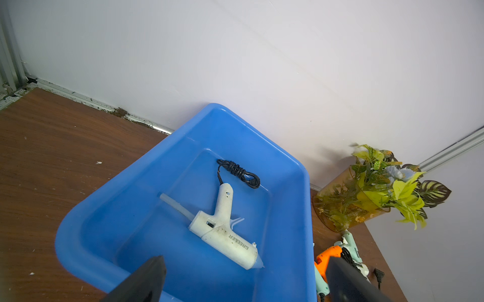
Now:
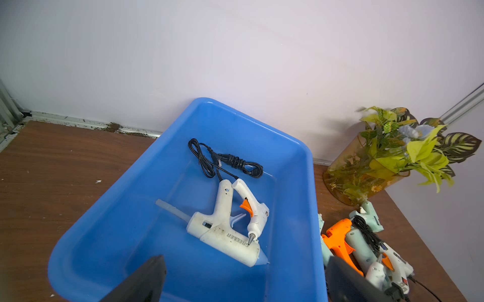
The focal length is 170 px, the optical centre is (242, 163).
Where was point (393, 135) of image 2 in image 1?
[380, 173]
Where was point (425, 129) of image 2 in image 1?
[407, 172]
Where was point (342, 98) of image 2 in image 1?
[340, 131]
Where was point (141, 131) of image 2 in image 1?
[147, 122]
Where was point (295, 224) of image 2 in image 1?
[288, 239]
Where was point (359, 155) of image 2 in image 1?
[347, 186]
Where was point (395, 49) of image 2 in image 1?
[389, 99]
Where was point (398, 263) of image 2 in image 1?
hidden
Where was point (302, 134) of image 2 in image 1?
[299, 157]
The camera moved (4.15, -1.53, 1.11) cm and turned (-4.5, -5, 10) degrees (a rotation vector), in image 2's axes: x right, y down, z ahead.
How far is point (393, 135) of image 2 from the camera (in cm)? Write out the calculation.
Match in image 1: (380, 173)
Lens distortion: small
With the camera's turn undone = (380, 173) rotated by (4.5, 5, -10) degrees = (406, 132)
Parallax in x = 406 - 393 = 13 px
Pixels from centre = 406 - 242 = 164 px
Depth = (focal length · move right - pixels from centre · move ahead) / parallax = (170 · 4.15 - 164 · 1.11) / 13 = (705.5 - 182.04) / 13 = 523.46 / 13 = 40.3 cm
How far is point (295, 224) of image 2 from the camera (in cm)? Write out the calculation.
Match in image 1: (288, 239)
Lens distortion: small, but non-square pixels can throw off triangulation
Depth ≈ 32.7 cm
